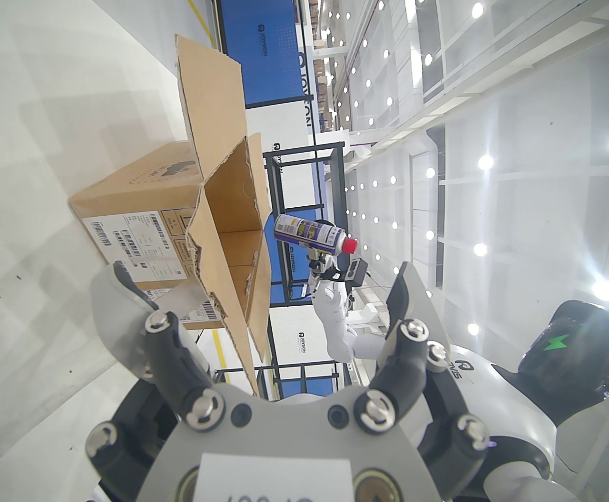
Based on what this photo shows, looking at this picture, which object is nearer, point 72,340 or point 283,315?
point 72,340

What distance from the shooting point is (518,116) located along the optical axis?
3.268 m

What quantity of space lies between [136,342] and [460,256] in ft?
18.522

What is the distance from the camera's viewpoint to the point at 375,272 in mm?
6851

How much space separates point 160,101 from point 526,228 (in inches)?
195.35

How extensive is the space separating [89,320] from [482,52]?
5.584 m

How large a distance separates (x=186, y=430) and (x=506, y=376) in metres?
0.660

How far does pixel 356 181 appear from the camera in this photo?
7.269 m

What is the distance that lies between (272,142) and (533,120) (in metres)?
3.950

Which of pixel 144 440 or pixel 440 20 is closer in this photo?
pixel 144 440

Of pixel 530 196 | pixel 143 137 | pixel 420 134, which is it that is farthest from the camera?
pixel 420 134

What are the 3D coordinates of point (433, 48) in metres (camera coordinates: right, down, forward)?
(2.635, -3.814, 3.882)

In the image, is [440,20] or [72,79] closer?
[72,79]

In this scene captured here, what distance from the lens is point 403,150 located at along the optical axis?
536.3cm

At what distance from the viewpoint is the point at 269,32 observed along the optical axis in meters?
2.749

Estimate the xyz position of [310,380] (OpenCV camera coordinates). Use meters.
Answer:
(0.337, 2.121, 3.806)

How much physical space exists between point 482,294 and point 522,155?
8.090 ft

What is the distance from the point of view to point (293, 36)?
2748 mm

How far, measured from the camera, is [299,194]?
3211mm

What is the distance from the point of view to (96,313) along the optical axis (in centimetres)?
8.1

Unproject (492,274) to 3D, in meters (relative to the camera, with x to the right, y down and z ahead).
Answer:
(3.668, 0.344, 3.981)

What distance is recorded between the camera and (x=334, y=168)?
117.0cm

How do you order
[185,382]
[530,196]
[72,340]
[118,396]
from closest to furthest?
[185,382], [72,340], [118,396], [530,196]
